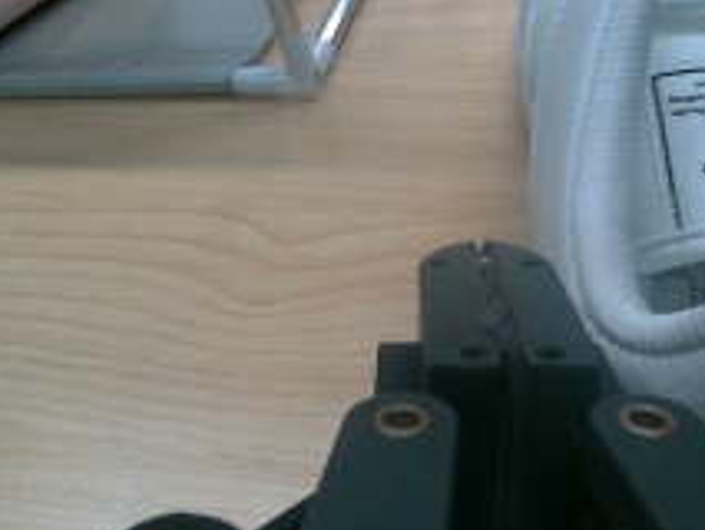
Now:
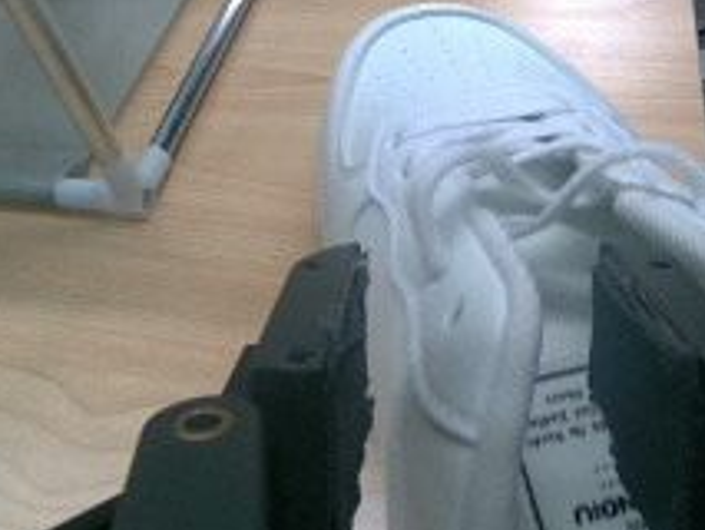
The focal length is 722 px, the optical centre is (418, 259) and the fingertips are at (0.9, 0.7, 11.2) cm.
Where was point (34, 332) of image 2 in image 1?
[224, 188]
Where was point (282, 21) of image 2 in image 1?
out of view
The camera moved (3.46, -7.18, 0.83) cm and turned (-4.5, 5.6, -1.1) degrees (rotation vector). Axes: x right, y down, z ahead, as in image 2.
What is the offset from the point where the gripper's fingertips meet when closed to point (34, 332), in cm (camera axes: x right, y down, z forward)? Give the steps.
Match in image 1: (224, 188)
Lens distortion: small
With the camera's turn undone = (224, 188) rotated by (4.5, -5.6, 1.1) degrees = (145, 122)
Shift in y = 122 - 332 = -210 px
Pixels from centre = 122 - 259 = -137 px
Depth = (focal length · move down - pixels from centre · move ahead) / shift = (722 · (-7.18) - (-137) · 0.83) / (-210) = (-5183.96 - (-113.71)) / (-210) = -5070.25 / (-210) = 24.1 cm
Right of the camera = (x - centre x) · depth / focal length = (34 - 418) · 24.1 / 722 = -12.8 cm
Down from the camera = (y - centre y) · depth / focal length = (332 - 259) · 24.1 / 722 = 2.4 cm
Offset = (right, down, depth) - fingertips = (-12.8, 2.4, 24.1) - (0.9, 0.7, 11.2) = (-13.7, 1.7, 12.9) cm
Between the fingers? no
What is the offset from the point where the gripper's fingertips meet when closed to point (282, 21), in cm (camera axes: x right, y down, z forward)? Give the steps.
Match in image 1: out of view, so can't triangulate
Depth by eye ≈ 33.6 cm
Right of the camera = (x - centre x) · depth / focal length = (282 - 418) · 33.6 / 722 = -6.3 cm
Down from the camera = (y - centre y) · depth / focal length = (21 - 259) · 33.6 / 722 = -11.1 cm
Offset = (right, down, depth) - fingertips = (-6.3, -11.1, 33.6) - (0.9, 0.7, 11.2) = (-7.2, -11.8, 22.4) cm
Between the fingers? no
